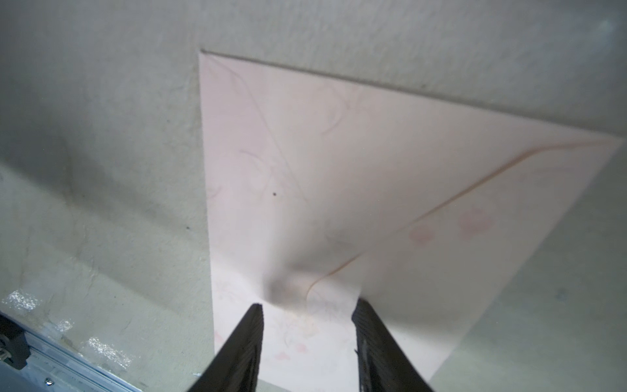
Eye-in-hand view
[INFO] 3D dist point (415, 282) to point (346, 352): 1.9 inches
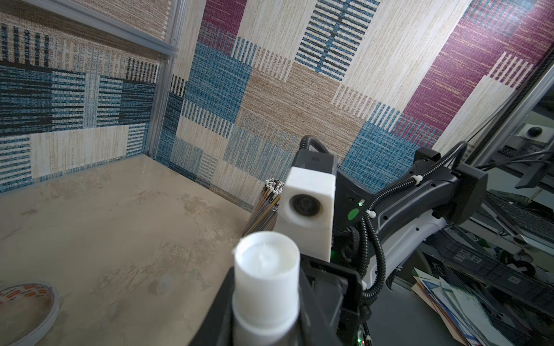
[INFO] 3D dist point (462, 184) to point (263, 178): 21.4 inches
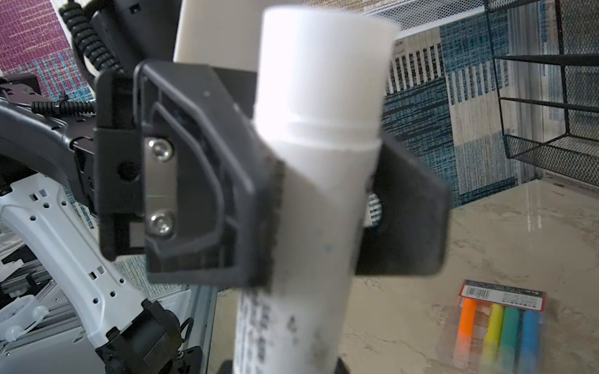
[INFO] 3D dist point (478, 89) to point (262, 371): 30.9 inches
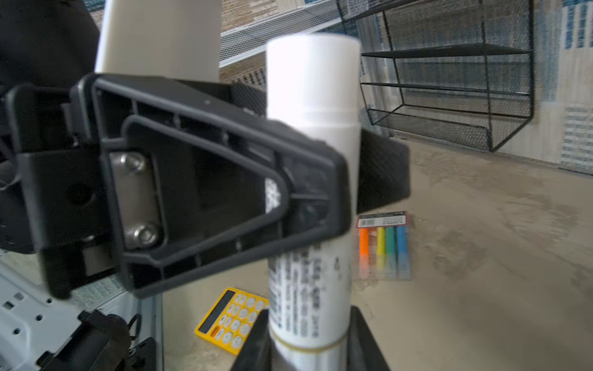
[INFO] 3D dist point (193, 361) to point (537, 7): 29.7 inches
